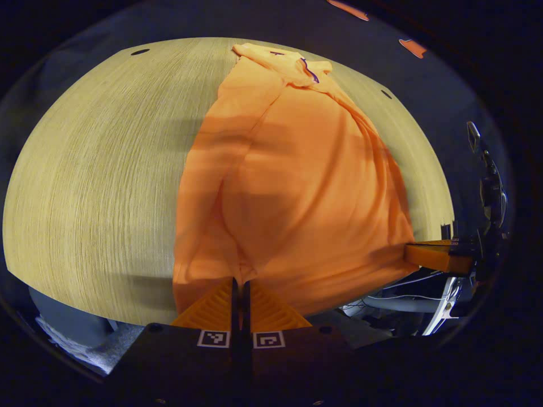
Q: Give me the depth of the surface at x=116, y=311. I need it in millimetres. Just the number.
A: 93
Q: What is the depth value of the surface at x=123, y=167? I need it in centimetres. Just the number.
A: 13.7
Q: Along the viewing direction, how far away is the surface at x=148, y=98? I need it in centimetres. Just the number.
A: 17.0
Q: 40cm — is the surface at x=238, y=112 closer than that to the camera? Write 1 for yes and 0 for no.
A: 1
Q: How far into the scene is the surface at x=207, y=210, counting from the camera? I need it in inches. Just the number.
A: 5.7
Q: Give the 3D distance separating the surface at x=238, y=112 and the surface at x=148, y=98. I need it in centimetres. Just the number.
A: 14.1
